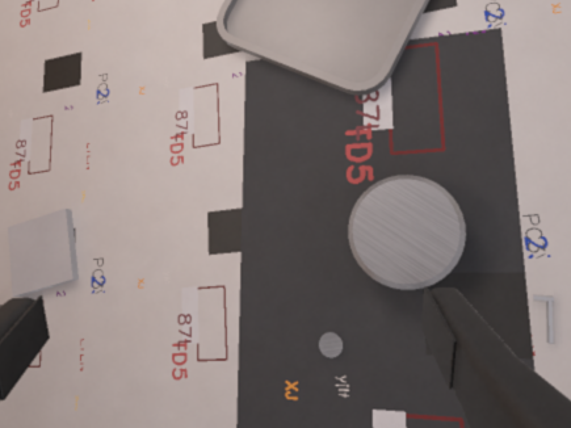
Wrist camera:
Of the two, the tile at (42, 252) and the coin at (331, 344), which is closest to the camera? Answer in JSON.
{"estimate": "coin"}

Quick one: point (169, 183) or point (407, 247), which is farther out from the camera? Answer in JSON.
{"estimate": "point (169, 183)"}

Need depth of the can at (407, 233) from the camera. Use centimetres. Answer in JSON.
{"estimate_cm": 37.3}

What distance is point (525, 53) from the camera at? Use centimetres. Answer in JSON.
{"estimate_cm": 39.8}

What's the distance to the hex key at (549, 314) from the camera position? Use centimetres. Answer in JSON.
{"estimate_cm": 36.6}

